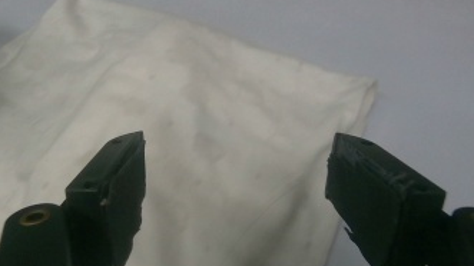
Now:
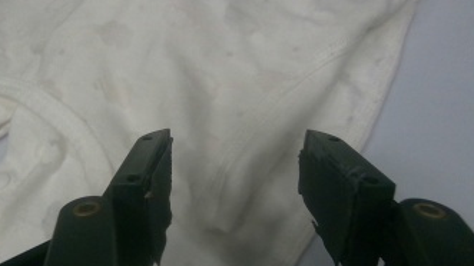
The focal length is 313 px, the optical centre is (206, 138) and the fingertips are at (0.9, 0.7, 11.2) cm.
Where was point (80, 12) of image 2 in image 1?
[63, 142]
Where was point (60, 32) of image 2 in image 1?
[44, 163]
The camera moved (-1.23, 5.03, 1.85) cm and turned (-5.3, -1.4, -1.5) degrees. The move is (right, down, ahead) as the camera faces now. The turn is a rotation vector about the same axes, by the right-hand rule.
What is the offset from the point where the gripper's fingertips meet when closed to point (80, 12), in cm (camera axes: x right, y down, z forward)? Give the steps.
In image 1: (63, 142)
Lens distortion: small
Without the rotation = (63, 142) rotated by (5.3, 1.4, 1.5) degrees = (72, 109)
Disparity in y = 109 − 12 = 97 px
Pixels from centre = 109 − 138 = -29 px
Depth = (focal length × move down − pixels from centre × move ahead) / disparity = (313 × 5.03 − (-29) × 1.85) / 97 = (1574.39 − (-53.65)) / 97 = 1628.04 / 97 = 16.8 cm
Right of the camera = (x − centre x) × depth / focal length = (80 − 206) × 16.8 / 313 = -6.8 cm
Down from the camera = (y − centre y) × depth / focal length = (12 − 138) × 16.8 / 313 = -6.8 cm
From the fingertips = (right, down, depth) − fingertips = (-6.8, -6.8, 16.8) − (0.9, 0.7, 11.2) = (-7.7, -7.5, 5.6) cm
Between the fingers? no
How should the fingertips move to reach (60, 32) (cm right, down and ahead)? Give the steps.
In image 1: (44, 163)
Lens distortion: small
Without the rotation = (44, 163) rotated by (5.3, 1.4, 1.5) degrees = (54, 130)
Disparity in y = 130 − 32 = 98 px
Pixels from centre = 130 − 138 = -8 px
Depth = (focal length × move down − pixels from centre × move ahead) / disparity = (313 × 5.03 − (-8) × 1.85) / 98 = (1574.39 − (-14.8)) / 98 = 1589.19 / 98 = 16.2 cm
Right of the camera = (x − centre x) × depth / focal length = (60 − 206) × 16.2 / 313 = -7.6 cm
Down from the camera = (y − centre y) × depth / focal length = (32 − 138) × 16.2 / 313 = -5.5 cm
From the fingertips = (right, down, depth) − fingertips = (-7.6, -5.5, 16.2) − (0.9, 0.7, 11.2) = (-8.5, -6.2, 5.0) cm
Between the fingers? no
